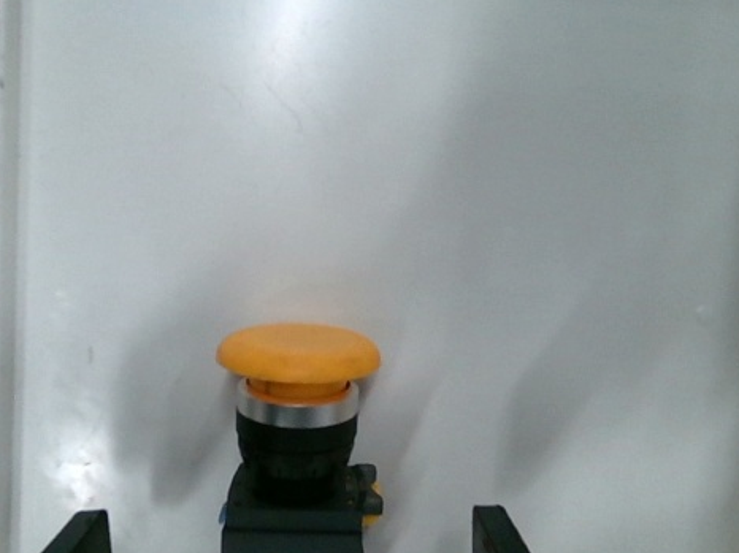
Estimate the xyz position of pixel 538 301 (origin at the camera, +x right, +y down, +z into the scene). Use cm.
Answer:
(4.6, 0.7, 16.9)

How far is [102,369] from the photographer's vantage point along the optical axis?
0.533 ft

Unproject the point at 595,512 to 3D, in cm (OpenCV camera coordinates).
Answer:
(6.5, 6.8, 17.7)

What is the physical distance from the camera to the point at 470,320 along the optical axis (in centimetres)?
16.8

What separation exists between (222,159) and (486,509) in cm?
10.9

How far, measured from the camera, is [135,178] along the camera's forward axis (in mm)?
158

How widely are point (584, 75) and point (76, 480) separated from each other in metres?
0.176

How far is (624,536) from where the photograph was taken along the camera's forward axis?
17.9cm

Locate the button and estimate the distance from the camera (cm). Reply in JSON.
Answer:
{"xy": [292, 450], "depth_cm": 13.7}

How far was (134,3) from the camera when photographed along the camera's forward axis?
0.507 feet

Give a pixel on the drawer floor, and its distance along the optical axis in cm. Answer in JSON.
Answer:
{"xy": [536, 149], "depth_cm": 16.5}

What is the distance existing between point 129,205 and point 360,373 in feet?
0.247

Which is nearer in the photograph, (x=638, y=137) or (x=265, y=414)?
(x=265, y=414)

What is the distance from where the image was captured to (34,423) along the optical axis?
0.163 m

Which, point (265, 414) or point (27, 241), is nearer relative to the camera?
point (265, 414)

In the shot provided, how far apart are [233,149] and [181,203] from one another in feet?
0.065

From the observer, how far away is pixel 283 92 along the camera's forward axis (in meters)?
0.159

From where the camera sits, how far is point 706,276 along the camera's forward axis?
173 mm
